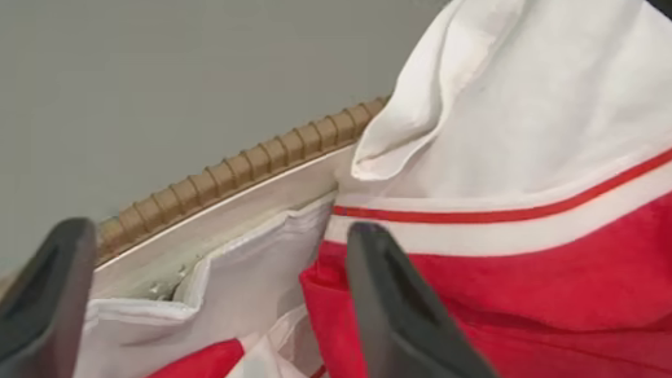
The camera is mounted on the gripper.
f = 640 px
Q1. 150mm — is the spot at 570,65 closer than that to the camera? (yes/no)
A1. no

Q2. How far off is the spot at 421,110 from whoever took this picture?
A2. around 209mm

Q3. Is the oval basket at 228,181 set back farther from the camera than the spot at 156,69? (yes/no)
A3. no

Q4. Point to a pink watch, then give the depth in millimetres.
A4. not in the image

